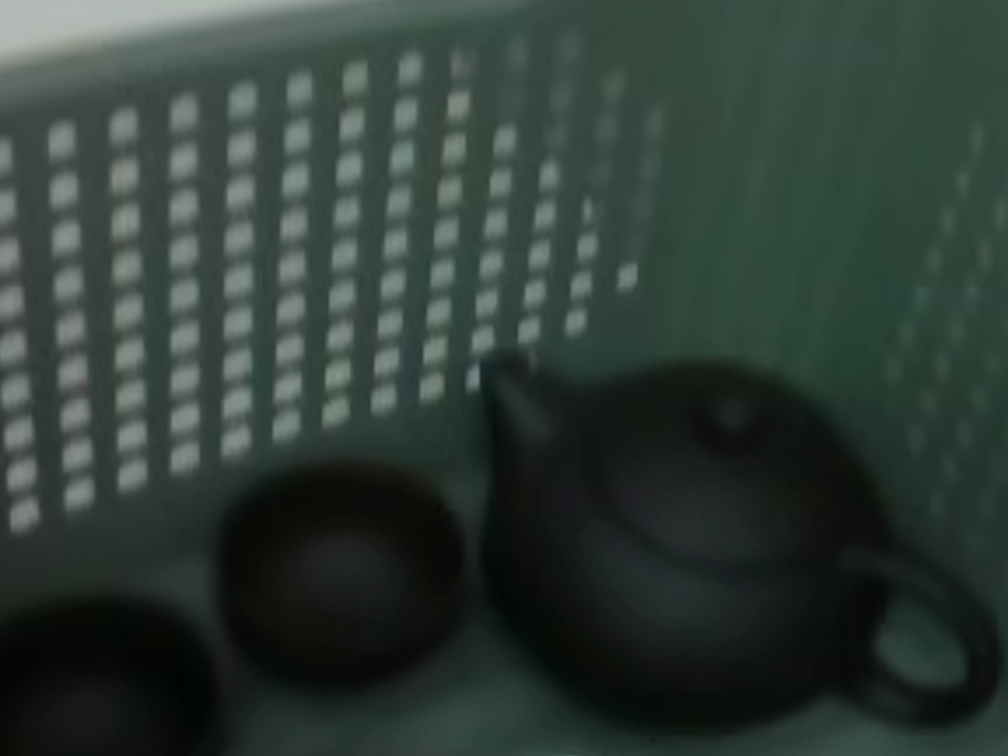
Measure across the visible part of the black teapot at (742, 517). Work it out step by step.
Real size ≈ 7.1 cm
Opposite edges: (742, 369), (742, 722)
Apparent size = 722 − 369 = 353 px
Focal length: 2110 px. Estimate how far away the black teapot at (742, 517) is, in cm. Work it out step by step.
Distance = focal length × real size ÷ apparent size = 2110 × 7.1 ÷ 353 = 42.4 cm
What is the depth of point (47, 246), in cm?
35.9
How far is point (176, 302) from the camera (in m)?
0.38
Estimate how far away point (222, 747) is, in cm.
39.5
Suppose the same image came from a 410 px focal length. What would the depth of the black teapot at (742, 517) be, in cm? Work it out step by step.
Distance = focal length × real size ÷ apparent size = 410 × 7.1 ÷ 353 = 8.2 cm
